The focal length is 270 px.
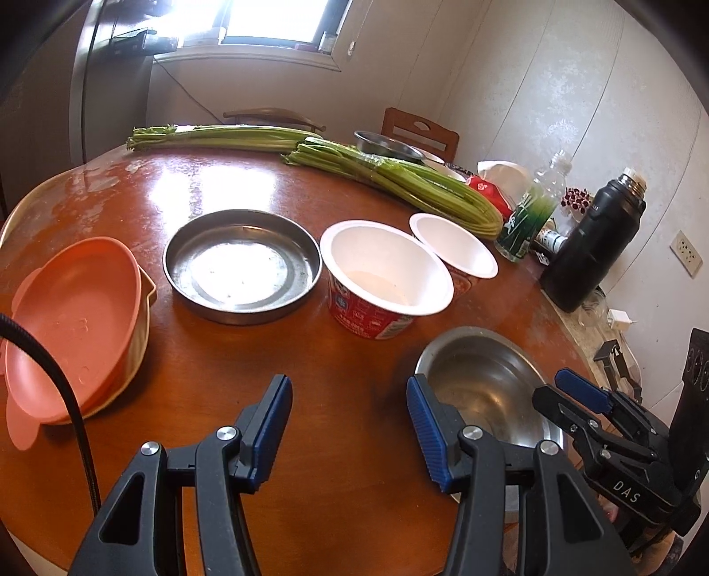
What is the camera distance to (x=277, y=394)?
0.10m

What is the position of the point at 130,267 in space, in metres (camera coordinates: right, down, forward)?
(-0.151, -0.029, 0.138)

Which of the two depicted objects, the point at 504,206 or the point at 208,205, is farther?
the point at 504,206

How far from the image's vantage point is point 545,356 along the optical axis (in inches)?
10.87

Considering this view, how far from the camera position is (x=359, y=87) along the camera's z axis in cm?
100.8

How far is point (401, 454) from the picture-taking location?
0.16 meters

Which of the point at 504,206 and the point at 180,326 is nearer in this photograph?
the point at 180,326

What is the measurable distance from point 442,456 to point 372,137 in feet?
2.17

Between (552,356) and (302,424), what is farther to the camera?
(552,356)

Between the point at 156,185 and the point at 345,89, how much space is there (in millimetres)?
1181

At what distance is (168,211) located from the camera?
24.9cm

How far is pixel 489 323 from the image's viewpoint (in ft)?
0.92

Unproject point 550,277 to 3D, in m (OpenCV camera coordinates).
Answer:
(0.356, -0.058, 0.391)

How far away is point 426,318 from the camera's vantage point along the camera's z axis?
0.25 meters

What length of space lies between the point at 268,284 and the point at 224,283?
0.04 meters

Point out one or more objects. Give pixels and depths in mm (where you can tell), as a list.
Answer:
- round wooden table (364, 354): 204 mm
- red-and-white noodle cup (383, 278): 259 mm
- flat metal pan (241, 265): 225 mm
- pink bowl (75, 319)

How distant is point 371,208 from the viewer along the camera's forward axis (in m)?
0.38

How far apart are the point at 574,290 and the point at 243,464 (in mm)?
516
